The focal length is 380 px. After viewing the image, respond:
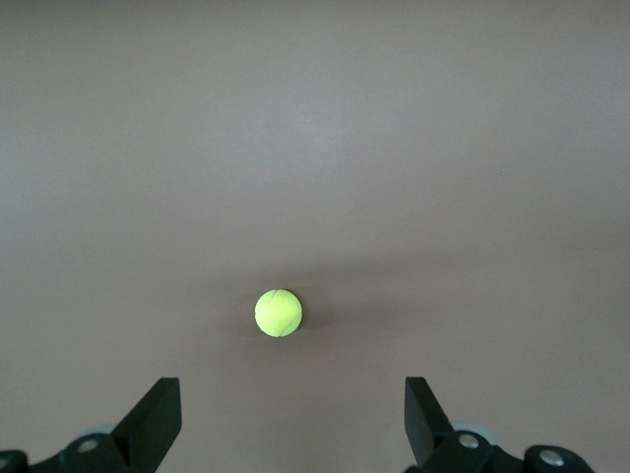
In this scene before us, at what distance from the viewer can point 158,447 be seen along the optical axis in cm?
13.3

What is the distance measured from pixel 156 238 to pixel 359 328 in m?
0.320

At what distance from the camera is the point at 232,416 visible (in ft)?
1.908

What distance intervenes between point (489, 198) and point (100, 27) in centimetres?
57.2

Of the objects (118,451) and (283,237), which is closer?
(118,451)

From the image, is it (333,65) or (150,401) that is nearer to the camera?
(150,401)

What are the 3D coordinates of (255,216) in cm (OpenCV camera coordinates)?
(-8.8, -3.4, 53.4)

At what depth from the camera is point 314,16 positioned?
1.626ft

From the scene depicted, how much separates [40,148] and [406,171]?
50.4 cm

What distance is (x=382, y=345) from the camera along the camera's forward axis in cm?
56.3

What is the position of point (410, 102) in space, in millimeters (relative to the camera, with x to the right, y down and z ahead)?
(125, -185, 512)

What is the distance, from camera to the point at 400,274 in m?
0.547

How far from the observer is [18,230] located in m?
0.538

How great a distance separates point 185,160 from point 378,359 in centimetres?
39.8

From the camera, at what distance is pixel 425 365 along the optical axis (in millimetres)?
568

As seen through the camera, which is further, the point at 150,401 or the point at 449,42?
the point at 449,42

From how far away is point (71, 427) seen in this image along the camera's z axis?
1.912 feet
